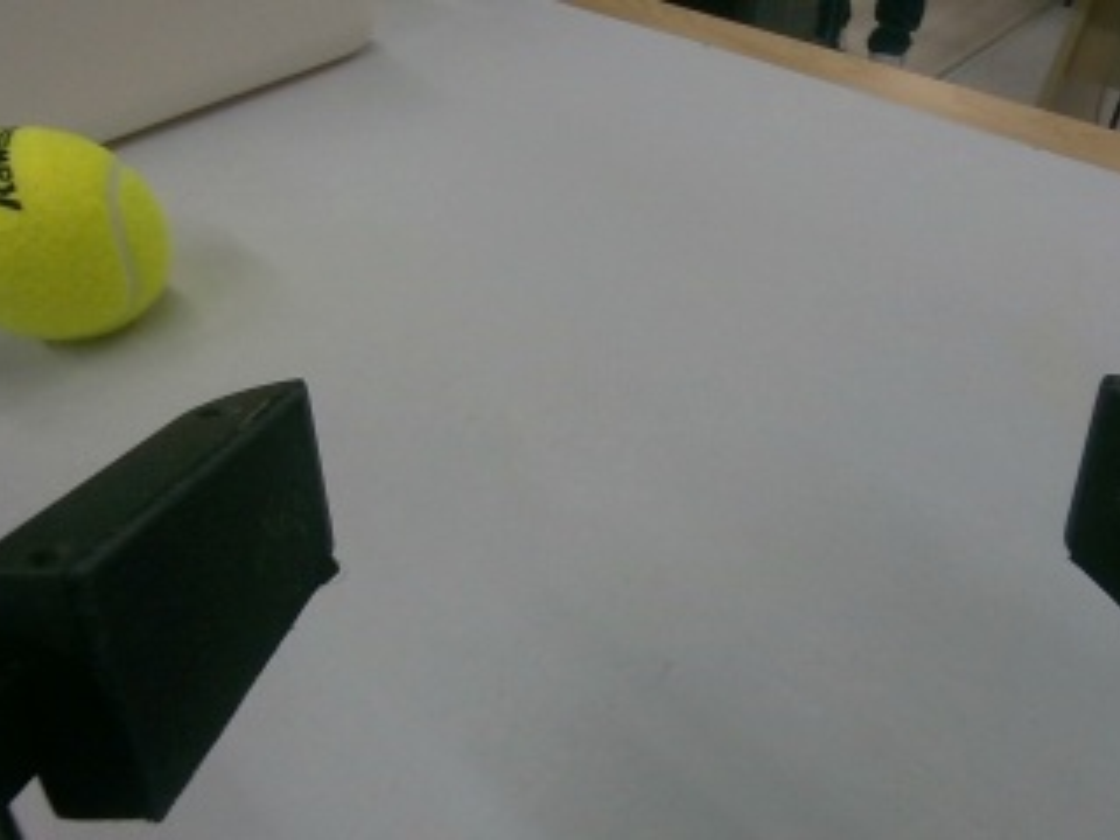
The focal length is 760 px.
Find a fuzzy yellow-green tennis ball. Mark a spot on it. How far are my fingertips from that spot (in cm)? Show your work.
Where the fingertips would meet: pixel (703, 463), depth: about 11.2 cm
Fuzzy yellow-green tennis ball: pixel (40, 232), depth: about 22.0 cm
Ahead = object depth - fingertip depth = 22.0 - 11.2 = 10.8 cm
Right of the fingertips: about -18.5 cm
Down from the fingertips: about -6.1 cm
Distance = sqrt(ahead^2 + right^2 + down^2) = sqrt(10.8^2 + (-18.5)^2 + (-6.1)^2) = 22.3 cm
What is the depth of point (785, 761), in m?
0.165
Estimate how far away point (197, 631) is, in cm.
6.7
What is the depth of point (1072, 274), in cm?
29.8
